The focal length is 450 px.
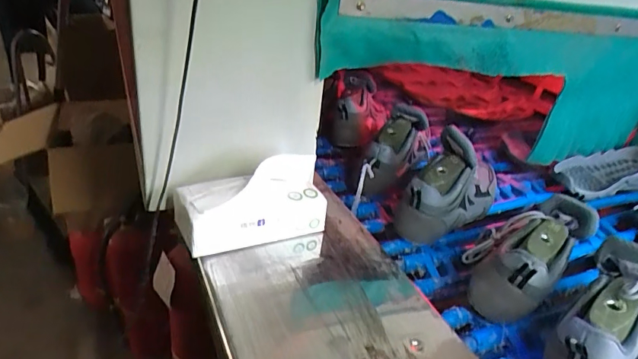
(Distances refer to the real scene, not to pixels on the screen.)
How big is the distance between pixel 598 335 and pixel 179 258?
0.899 metres

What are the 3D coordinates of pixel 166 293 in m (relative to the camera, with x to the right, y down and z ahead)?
(-0.349, 0.260, 1.018)

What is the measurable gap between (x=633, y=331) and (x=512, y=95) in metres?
0.930

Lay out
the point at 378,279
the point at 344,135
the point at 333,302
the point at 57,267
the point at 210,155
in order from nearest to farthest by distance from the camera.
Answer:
the point at 333,302
the point at 378,279
the point at 210,155
the point at 344,135
the point at 57,267

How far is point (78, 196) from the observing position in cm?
115.2

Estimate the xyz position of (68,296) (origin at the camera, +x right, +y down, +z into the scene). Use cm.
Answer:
(-79.1, 37.0, 141.1)

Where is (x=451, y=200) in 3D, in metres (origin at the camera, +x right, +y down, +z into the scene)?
(0.188, 0.030, 0.636)

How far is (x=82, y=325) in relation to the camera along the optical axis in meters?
1.324

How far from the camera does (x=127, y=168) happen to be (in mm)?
1094

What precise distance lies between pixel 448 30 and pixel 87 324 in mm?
1288

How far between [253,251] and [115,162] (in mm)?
704

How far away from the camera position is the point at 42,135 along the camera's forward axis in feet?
4.026

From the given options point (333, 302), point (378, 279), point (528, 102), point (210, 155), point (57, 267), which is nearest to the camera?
point (333, 302)

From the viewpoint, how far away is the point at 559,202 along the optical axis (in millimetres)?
541

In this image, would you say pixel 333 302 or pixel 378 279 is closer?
pixel 333 302

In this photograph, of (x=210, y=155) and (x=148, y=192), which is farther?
(x=210, y=155)

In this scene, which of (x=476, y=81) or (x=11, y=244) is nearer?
(x=476, y=81)

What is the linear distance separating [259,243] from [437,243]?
0.886 feet

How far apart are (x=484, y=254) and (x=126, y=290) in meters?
0.958

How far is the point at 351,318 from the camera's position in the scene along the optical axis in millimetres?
462

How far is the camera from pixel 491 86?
121.1cm

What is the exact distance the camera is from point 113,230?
44.81 inches

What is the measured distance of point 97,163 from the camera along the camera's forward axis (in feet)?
3.714
